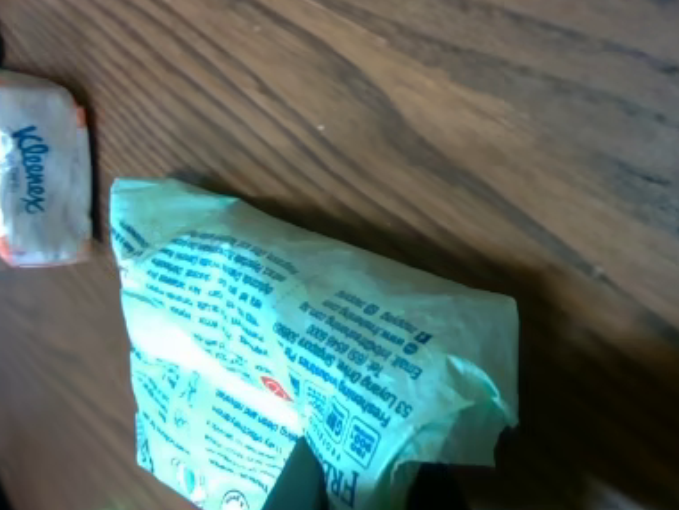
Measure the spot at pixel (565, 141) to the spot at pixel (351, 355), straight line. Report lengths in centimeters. 4.3
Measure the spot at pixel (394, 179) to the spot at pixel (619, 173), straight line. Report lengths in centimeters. 3.9
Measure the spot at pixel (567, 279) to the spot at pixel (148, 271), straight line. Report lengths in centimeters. 8.2
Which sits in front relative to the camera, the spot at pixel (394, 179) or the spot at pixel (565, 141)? spot at pixel (565, 141)
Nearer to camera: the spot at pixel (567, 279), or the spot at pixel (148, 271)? spot at pixel (567, 279)
